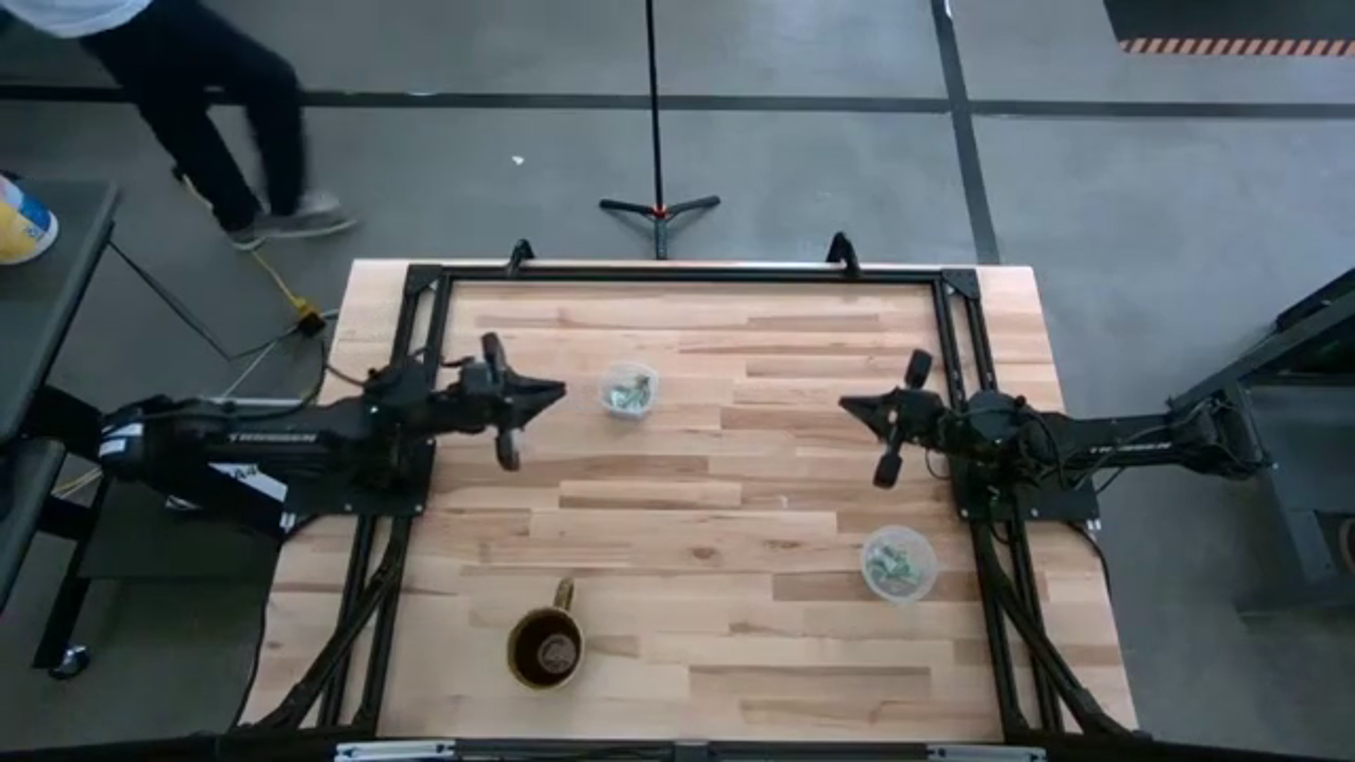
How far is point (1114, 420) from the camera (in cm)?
83.6
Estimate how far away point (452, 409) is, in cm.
85.2
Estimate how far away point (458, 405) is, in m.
0.857
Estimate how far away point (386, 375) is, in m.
0.793
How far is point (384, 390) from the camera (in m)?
0.785
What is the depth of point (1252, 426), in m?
0.834
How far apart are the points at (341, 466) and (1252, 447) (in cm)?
115.8
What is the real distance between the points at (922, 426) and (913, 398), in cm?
3.7
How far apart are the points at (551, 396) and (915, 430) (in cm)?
46.3
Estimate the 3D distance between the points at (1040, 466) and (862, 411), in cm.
22.6
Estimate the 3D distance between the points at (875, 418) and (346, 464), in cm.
70.8
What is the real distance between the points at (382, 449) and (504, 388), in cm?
17.0
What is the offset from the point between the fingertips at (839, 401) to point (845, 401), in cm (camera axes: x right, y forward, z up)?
0.7, -0.7, 0.0
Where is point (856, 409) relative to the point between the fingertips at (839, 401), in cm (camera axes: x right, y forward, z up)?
1.9, -1.9, -1.1
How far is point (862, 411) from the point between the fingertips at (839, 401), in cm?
3.7
